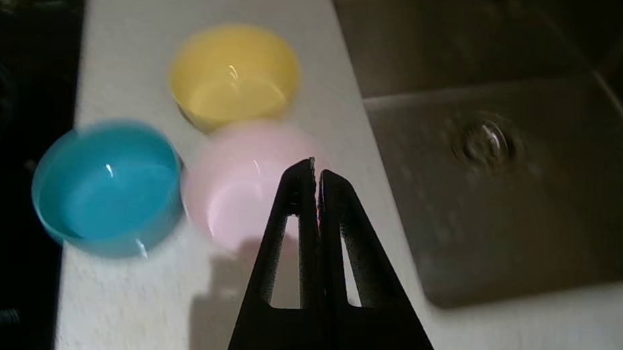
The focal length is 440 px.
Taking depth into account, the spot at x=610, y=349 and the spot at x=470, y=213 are 0.317 metres apart.
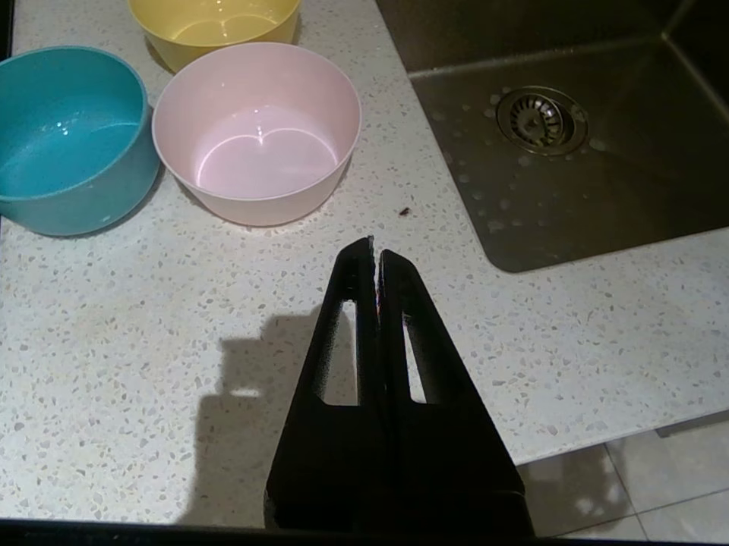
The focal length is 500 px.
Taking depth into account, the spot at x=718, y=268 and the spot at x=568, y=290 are 0.093 metres apart.
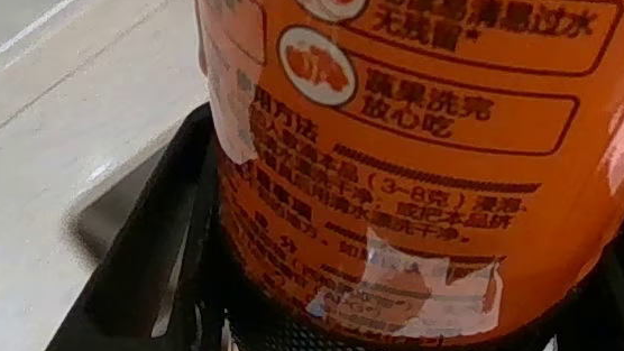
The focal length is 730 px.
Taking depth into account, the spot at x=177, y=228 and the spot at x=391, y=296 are 0.029 metres apart.
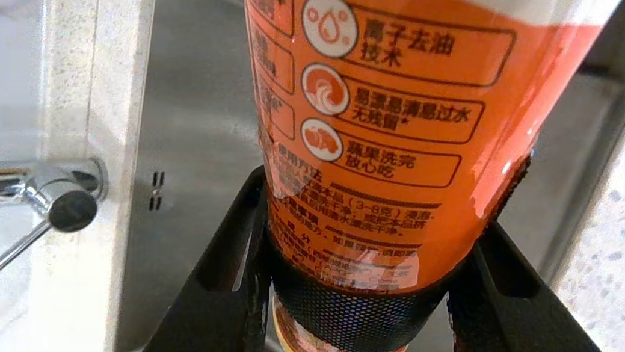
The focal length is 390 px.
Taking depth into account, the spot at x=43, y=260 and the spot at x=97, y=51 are 0.269 metres apart.
